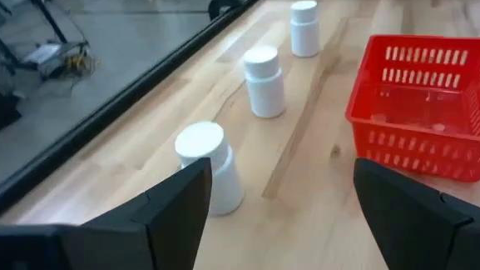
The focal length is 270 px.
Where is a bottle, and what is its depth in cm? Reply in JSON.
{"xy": [261, 60], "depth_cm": 26.3}
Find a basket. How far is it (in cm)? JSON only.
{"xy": [433, 112], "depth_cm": 26.9}
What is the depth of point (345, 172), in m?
0.235
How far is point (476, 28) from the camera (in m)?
0.385
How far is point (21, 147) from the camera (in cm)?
176.6
